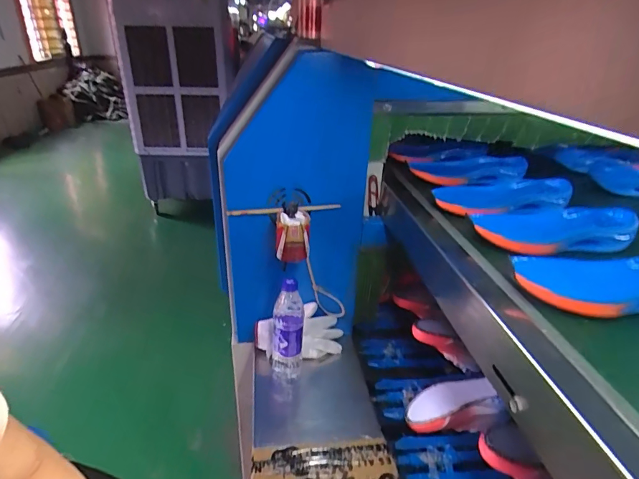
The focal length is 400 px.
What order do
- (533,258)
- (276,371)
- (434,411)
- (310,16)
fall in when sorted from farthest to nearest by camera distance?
(276,371)
(434,411)
(310,16)
(533,258)

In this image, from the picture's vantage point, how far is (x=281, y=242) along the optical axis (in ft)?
2.51

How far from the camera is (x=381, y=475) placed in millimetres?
674

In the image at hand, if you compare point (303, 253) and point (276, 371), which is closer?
point (303, 253)

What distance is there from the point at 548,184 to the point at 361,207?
35.3 cm

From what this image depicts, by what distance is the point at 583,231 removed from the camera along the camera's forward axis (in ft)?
1.92

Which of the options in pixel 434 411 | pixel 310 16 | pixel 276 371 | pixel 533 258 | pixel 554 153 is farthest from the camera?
pixel 554 153

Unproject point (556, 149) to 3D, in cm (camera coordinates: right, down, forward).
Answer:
(54.3, -20.6, 94.7)

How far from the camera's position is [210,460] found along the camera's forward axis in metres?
1.60

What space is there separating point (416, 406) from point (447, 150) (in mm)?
543

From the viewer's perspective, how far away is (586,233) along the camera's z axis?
0.58m

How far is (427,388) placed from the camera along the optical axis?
2.785 feet

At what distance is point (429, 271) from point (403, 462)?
356mm

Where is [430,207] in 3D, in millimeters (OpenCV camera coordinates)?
(201, -58, 739)

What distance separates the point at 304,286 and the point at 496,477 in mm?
494

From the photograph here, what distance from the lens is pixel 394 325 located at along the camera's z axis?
3.819ft

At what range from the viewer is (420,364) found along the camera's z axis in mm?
945

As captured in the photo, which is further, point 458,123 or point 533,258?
point 458,123

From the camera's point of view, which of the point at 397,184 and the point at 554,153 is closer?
the point at 397,184

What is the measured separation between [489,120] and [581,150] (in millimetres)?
314

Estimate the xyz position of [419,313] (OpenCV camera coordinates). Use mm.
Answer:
(244, 181, 997)

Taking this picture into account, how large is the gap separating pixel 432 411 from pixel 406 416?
0.05m

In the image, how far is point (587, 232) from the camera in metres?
0.58
